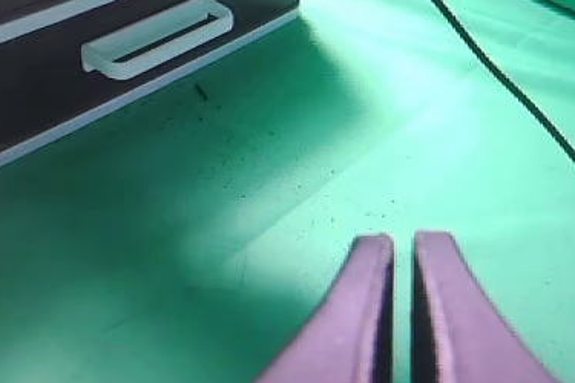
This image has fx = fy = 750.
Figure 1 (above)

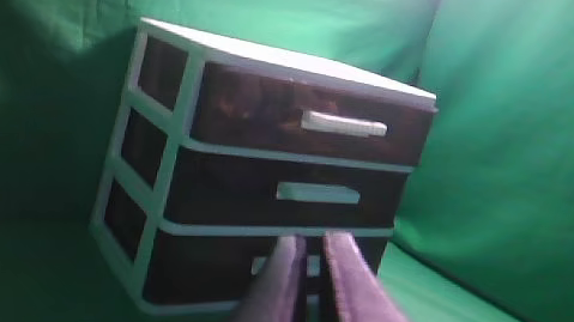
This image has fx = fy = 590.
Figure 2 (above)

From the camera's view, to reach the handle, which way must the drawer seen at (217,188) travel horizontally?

right

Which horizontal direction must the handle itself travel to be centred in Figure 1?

right

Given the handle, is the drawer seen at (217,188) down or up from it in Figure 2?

down

